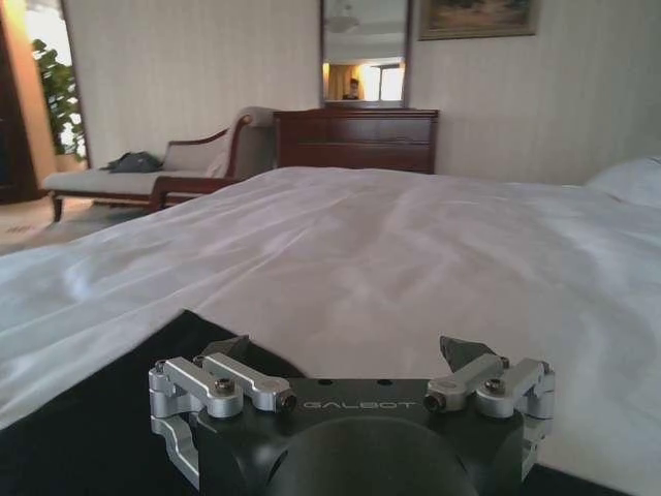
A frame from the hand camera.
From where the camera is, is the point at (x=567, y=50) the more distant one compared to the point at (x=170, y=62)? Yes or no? No.
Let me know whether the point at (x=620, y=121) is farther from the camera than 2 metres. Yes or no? Yes.
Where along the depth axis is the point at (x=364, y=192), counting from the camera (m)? 0.90 metres.
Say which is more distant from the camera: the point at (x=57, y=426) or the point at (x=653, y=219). The point at (x=653, y=219).
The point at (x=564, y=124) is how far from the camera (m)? 2.89 metres.
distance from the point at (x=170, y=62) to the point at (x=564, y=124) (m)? 3.19 metres.
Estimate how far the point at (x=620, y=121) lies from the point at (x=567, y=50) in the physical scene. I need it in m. 0.62 metres.
